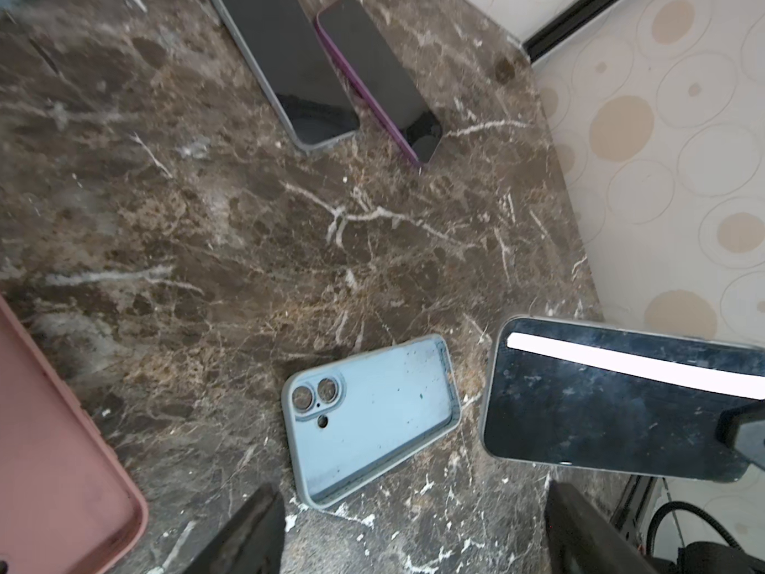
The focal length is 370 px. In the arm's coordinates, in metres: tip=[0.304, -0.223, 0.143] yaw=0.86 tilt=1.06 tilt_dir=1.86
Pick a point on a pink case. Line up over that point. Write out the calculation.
Pink case: pixel (14, 488)
Going straight down, the gripper lands at: (220, 476)
Gap right in the picture: about -0.074 m
Gap up in the picture: about 0.001 m
Picture right, in the arm's axes = (cos(yaw), sin(yaw)) = (cos(0.86), sin(0.86)) = (0.652, 0.758)
Picture up, in the arm's axes = (-sin(yaw), cos(yaw)) = (-0.758, 0.652)
Move = gap right * picture right + gap up * picture up = -0.074 * (0.652, 0.758) + 0.001 * (-0.758, 0.652) = (-0.049, -0.055) m
New position = tip + move = (0.304, -0.223) + (-0.049, -0.055) = (0.255, -0.278) m
Distance to move = sqrt((-0.049)^2 + (-0.055)^2) = 0.074 m
Lined up already (within 0.02 m)? 0.074 >= 0.02, so no
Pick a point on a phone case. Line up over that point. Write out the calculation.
Phone case: pixel (393, 407)
Going straight down, the gripper lands at: (220, 476)
Gap right in the picture: about 0.113 m
Gap up in the picture: about 0.038 m
Picture right, in the arm's axes = (cos(yaw), sin(yaw)) = (cos(0.86), sin(0.86)) = (0.652, 0.758)
Picture up, in the arm's axes = (-sin(yaw), cos(yaw)) = (-0.758, 0.652)
Move = gap right * picture right + gap up * picture up = 0.113 * (0.652, 0.758) + 0.038 * (-0.758, 0.652) = (0.045, 0.110) m
New position = tip + move = (0.304, -0.223) + (0.045, 0.110) = (0.349, -0.113) m
Distance to move = sqrt(0.045^2 + 0.110^2) = 0.119 m
Lined up already (within 0.02 m)? 0.119 >= 0.02, so no
